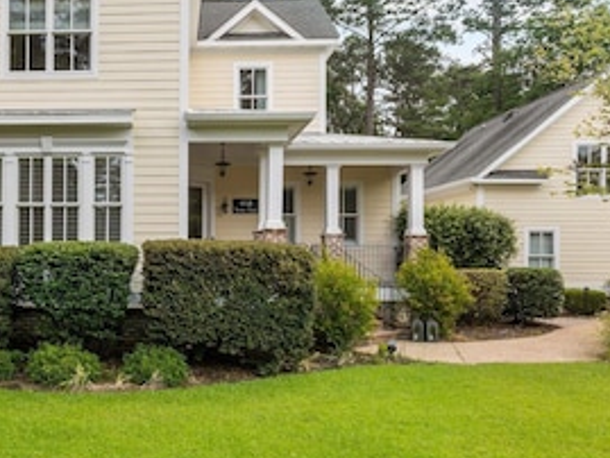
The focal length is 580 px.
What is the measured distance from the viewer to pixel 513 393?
25.3 feet

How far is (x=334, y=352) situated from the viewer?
30.1 feet

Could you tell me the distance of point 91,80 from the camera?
31.1 ft

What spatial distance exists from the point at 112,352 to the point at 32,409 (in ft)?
8.42

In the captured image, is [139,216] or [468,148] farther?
[468,148]

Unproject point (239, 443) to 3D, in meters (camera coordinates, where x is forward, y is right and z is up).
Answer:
(5.11, -0.62, -1.89)

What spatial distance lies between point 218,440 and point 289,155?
337 inches

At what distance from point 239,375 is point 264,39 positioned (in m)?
9.80

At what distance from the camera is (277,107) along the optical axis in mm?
15150

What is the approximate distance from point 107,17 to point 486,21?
2535 centimetres

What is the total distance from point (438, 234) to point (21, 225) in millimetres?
9907

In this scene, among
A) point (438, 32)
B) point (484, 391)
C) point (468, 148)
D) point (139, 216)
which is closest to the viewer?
point (484, 391)

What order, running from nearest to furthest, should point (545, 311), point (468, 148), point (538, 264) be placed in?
point (545, 311), point (538, 264), point (468, 148)

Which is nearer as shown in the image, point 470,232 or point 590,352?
point 590,352

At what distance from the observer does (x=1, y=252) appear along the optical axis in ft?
24.0

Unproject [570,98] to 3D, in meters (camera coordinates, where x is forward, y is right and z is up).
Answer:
(18.99, 6.81, 3.56)

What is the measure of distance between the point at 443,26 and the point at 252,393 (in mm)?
27979

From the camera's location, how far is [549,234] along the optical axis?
61.1ft

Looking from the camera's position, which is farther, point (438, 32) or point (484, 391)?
point (438, 32)

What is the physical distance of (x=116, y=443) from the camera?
15.8 feet

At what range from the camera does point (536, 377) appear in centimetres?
870

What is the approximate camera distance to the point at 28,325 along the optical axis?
778cm

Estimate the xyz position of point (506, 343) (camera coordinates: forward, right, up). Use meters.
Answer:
(11.92, 3.36, -2.10)
